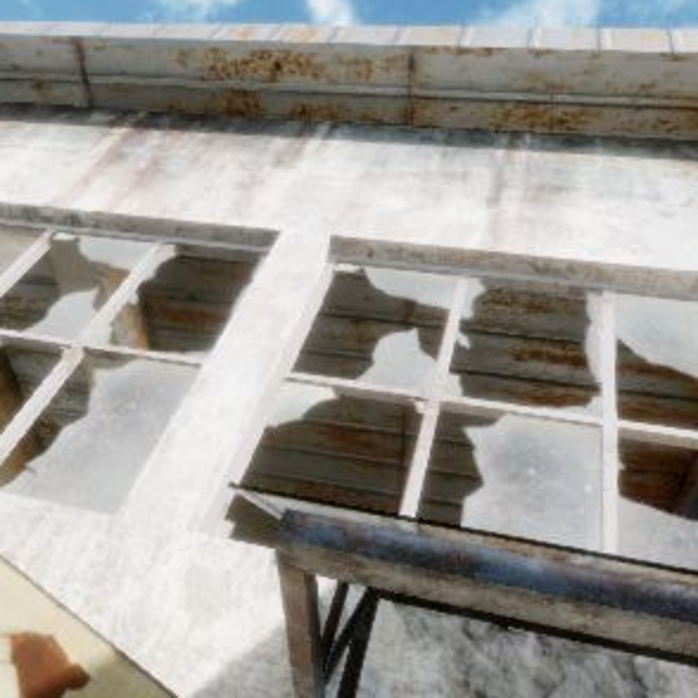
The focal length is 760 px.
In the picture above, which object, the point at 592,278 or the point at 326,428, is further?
the point at 326,428

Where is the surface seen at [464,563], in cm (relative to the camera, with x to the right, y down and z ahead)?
(22, 42, 147)

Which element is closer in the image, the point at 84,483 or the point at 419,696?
the point at 419,696

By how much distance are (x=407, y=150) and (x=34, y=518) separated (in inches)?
168

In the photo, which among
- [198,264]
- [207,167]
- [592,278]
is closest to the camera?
[592,278]

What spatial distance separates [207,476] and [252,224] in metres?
2.42

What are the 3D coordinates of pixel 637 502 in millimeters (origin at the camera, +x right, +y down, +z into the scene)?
(3388, 1838, 9153)

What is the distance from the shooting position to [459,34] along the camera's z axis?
21.8 ft

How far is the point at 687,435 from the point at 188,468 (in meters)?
2.57

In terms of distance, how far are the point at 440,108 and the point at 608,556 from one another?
19.6 ft

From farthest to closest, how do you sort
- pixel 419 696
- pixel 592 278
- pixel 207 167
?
pixel 207 167 > pixel 592 278 > pixel 419 696

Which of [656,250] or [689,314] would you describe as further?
[689,314]

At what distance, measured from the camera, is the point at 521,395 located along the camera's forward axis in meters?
8.52

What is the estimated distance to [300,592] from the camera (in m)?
1.63

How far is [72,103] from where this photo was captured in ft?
24.4

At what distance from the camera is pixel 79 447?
1088 centimetres

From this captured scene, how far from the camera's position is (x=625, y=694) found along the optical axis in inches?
110

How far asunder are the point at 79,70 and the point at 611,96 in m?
4.76

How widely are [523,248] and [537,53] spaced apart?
2053 millimetres

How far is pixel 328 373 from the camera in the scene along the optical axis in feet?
29.3

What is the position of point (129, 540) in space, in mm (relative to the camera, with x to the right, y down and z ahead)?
(-1002, 871, 3338)

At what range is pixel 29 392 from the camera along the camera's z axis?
10340 millimetres

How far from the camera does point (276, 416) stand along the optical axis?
957 centimetres
